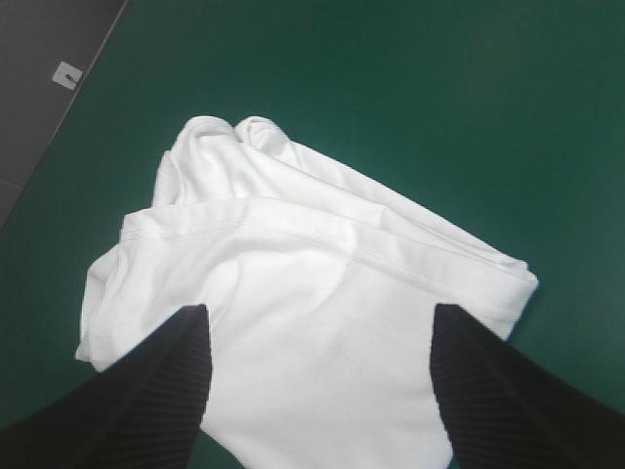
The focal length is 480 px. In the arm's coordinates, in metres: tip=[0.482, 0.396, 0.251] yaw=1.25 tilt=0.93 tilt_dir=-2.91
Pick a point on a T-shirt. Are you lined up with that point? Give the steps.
T-shirt: at (293, 282)
Where the gripper would land if it went straight down: (489, 376)
Error right in the picture ≈ -0.114 m
Error up in the picture ≈ 0.059 m
Picture right, in the arm's axes = (cos(yaw), sin(yaw)) = (cos(1.25), sin(1.25)) = (0.315, 0.949)
Picture up, in the arm's axes = (-sin(yaw), cos(yaw)) = (-0.949, 0.315)
Move = error right × picture right + error up × picture up = -0.114 × (0.315, 0.949) + 0.059 × (-0.949, 0.315) = (-0.092, -0.090) m
Target = tip + move = (0.482, 0.396) + (-0.092, -0.090) = (0.390, 0.306) m
Distance to move = √((-0.092)² + (-0.090)²) = 0.129 m
Lined up (within 0.02 m)? 0.129 ≥ 0.02, so no
